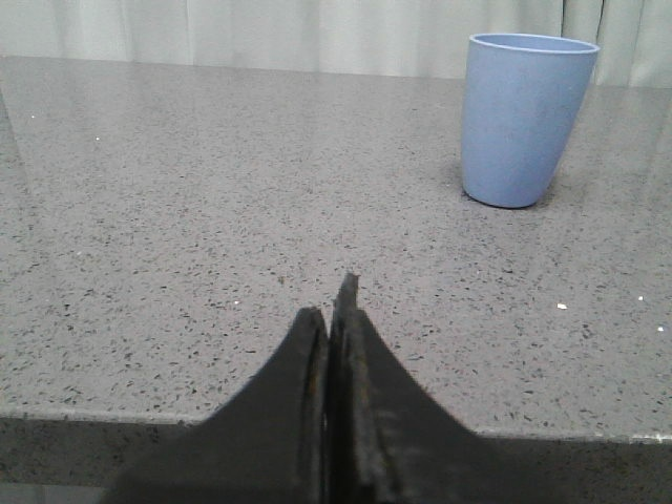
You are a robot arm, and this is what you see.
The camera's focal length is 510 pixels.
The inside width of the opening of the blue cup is 7.3 cm.
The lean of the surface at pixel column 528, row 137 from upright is 8°.
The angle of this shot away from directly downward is 60°.
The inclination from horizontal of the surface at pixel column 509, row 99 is 83°.
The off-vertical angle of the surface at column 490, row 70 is 3°.
